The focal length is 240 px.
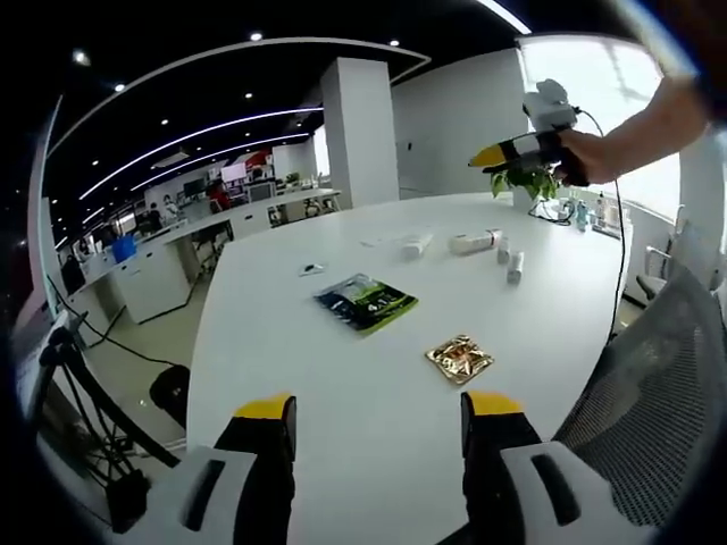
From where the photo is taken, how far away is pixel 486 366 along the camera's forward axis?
0.814 ft

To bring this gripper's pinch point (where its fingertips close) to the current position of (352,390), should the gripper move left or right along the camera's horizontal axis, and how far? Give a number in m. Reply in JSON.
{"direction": "left", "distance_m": 0.022}

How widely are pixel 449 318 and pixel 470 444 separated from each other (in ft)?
0.915

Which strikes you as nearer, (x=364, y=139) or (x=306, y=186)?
(x=364, y=139)

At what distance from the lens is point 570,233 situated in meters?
0.683

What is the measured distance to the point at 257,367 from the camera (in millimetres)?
278

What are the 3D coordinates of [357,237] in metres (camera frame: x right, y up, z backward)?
(-0.055, 0.151, -0.719)

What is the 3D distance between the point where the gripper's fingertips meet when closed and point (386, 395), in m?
0.127

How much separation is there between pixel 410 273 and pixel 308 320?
224 millimetres

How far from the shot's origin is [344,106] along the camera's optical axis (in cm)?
218.8

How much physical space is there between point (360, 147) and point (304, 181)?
2.847 meters

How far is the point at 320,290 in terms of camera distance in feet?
1.473

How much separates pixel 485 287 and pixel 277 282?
426mm

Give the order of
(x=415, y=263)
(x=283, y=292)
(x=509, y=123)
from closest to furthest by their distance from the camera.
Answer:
(x=283, y=292) → (x=415, y=263) → (x=509, y=123)

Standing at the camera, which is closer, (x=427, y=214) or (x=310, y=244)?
(x=310, y=244)

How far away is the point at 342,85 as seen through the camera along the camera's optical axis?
2.043 meters

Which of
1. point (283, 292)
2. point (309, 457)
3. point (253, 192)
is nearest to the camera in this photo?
point (309, 457)

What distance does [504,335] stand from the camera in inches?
11.36

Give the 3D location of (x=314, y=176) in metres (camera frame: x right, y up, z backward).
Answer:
(-1.484, 2.692, -5.258)

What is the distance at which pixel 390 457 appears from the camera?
17.1 centimetres

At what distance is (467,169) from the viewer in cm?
263.7

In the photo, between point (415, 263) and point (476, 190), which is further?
point (476, 190)

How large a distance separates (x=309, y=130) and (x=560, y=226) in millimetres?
6459

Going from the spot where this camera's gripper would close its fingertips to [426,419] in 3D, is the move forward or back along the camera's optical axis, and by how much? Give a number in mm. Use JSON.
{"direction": "forward", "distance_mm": 78}

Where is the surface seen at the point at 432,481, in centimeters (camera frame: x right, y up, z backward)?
(4.7, -15.9, -14.4)

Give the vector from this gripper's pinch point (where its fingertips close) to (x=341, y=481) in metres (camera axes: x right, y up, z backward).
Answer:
(-0.026, -0.112, -0.027)

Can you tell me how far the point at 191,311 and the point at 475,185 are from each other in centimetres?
356.8
